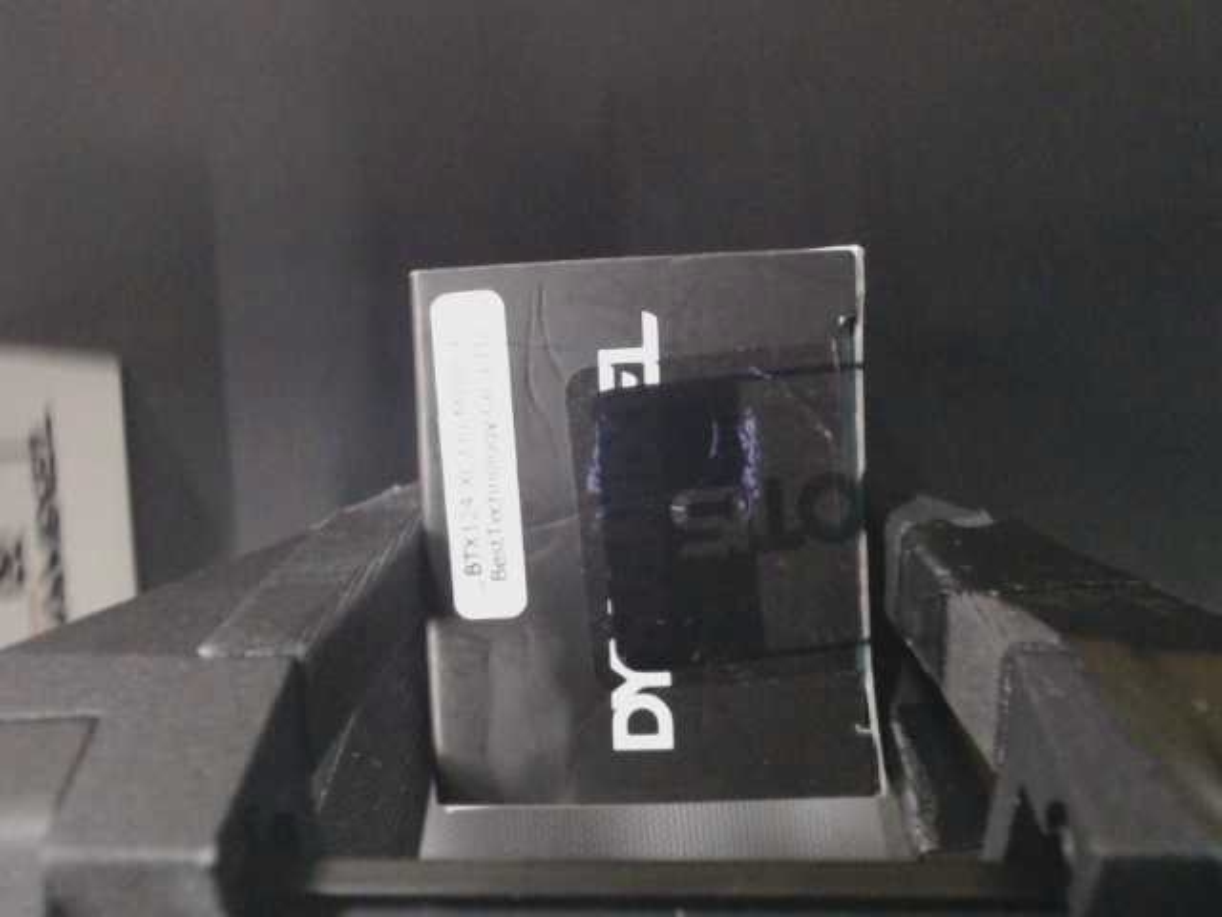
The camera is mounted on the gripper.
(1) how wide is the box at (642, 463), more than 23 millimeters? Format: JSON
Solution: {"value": true}
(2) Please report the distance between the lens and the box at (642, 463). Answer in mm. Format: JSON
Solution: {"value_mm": 128}
